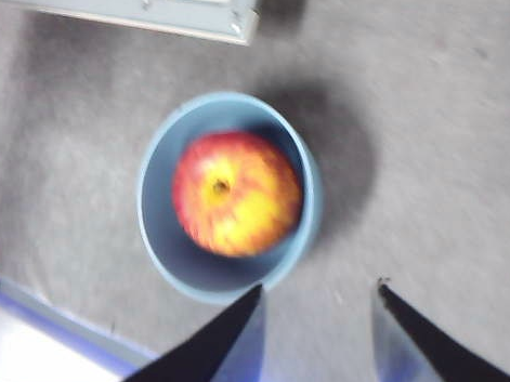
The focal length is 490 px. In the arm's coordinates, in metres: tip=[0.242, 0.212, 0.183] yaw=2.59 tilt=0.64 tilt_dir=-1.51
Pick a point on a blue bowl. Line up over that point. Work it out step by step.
Blue bowl: pixel (209, 278)
Where the gripper would land: (432, 282)
Error right in the image ≈ -0.132 m
Error up in the image ≈ 0.000 m
Image right, in the arm's axes = (cos(yaw), sin(yaw)) = (cos(2.59), sin(2.59)) = (-0.852, 0.524)
Image up, in the arm's axes = (-sin(yaw), cos(yaw)) = (-0.524, -0.852)
Move = error right * image right + error up * image up = -0.132 * (-0.852, 0.524) + 0.000 * (-0.524, -0.852) = (0.112, -0.069) m
New position = tip + move = (0.242, 0.212) + (0.112, -0.069) = (0.354, 0.143) m
Distance to move = sqrt(0.112^2 + (-0.069)^2) = 0.132 m
Lined up before the move (within 0.02 m)? 0.132 >= 0.02, so no
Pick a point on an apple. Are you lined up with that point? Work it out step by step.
Apple: pixel (235, 186)
Where the gripper would land: (432, 282)
Error right in the image ≈ -0.098 m
Error up in the image ≈ 0.052 m
Image right, in the arm's axes = (cos(yaw), sin(yaw)) = (cos(2.59), sin(2.59)) = (-0.852, 0.524)
Image up, in the arm's axes = (-sin(yaw), cos(yaw)) = (-0.524, -0.852)
Move = error right * image right + error up * image up = -0.098 * (-0.852, 0.524) + 0.052 * (-0.524, -0.852) = (0.056, -0.096) m
New position = tip + move = (0.242, 0.212) + (0.056, -0.096) = (0.298, 0.116) m
Distance to move = sqrt(0.056^2 + (-0.096)^2) = 0.111 m
Lined up (within 0.02 m)? 0.111 >= 0.02, so no
